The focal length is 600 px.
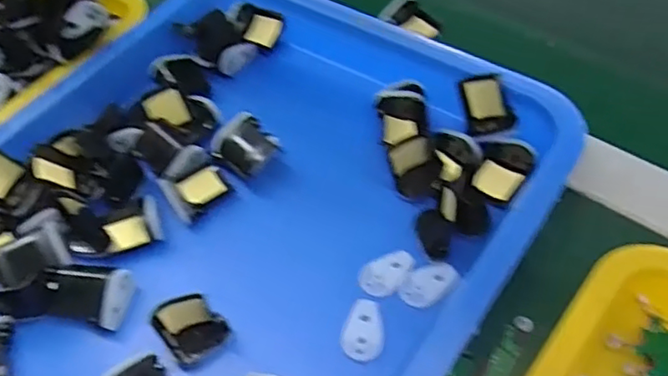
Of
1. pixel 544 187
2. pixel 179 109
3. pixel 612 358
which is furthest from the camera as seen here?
pixel 179 109

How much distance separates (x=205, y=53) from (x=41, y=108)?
0.125 metres

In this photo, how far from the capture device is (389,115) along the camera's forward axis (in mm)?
413

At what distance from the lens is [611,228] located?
0.385 metres

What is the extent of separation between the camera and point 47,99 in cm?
43.1

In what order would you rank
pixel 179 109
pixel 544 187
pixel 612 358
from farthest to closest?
pixel 179 109 → pixel 544 187 → pixel 612 358

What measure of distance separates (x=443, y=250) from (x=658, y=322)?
0.124m

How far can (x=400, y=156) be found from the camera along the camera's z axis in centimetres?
38.2

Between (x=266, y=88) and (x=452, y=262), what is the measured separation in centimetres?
21.8

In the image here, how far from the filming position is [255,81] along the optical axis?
0.484 metres

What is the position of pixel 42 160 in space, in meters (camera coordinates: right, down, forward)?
(-0.188, -0.018, 0.386)

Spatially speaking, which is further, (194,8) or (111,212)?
(194,8)

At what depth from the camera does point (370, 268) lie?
1.192 ft

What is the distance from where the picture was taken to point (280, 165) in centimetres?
43.3

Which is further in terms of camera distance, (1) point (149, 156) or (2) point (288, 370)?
(1) point (149, 156)

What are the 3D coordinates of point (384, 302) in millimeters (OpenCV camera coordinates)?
(30, 67, 351)

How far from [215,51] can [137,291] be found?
0.649ft

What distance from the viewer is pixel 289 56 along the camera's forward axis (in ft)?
1.627

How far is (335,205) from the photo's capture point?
41.7cm

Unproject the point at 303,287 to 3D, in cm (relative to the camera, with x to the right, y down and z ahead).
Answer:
(-1.9, 6.3, 38.1)

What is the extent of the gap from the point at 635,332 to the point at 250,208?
0.245 meters

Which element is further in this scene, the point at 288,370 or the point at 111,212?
the point at 111,212

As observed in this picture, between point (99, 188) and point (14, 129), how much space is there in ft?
0.251
